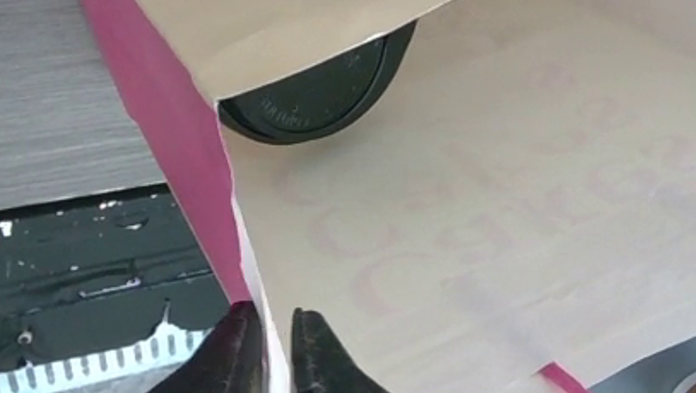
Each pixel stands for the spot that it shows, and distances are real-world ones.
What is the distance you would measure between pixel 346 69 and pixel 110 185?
188 mm

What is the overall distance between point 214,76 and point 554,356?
0.420ft

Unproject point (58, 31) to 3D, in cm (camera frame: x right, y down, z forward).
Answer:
(-14.1, -8.0, 35.2)

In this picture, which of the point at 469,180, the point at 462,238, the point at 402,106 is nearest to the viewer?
the point at 462,238

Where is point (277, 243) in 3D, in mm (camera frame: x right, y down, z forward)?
(-24, 16, 246)

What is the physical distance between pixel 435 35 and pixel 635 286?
0.171 m

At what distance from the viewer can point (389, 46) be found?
27.6 centimetres

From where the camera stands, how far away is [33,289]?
0.405 m

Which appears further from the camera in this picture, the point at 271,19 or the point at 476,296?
the point at 476,296

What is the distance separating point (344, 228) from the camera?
249 mm

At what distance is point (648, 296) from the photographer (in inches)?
8.35

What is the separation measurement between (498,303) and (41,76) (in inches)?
10.12

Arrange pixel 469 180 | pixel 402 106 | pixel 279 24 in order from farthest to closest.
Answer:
pixel 402 106, pixel 469 180, pixel 279 24

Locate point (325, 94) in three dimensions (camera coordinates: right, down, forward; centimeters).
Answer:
(-0.9, -3.7, 27.0)

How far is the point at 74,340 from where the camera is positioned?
0.431 m

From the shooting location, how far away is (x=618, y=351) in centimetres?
19.9

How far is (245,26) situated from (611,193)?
0.160 m

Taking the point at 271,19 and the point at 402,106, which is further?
the point at 402,106

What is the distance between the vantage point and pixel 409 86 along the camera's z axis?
0.318 m

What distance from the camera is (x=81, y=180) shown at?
39.1 centimetres

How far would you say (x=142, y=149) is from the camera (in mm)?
399

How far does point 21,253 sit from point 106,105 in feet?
0.320
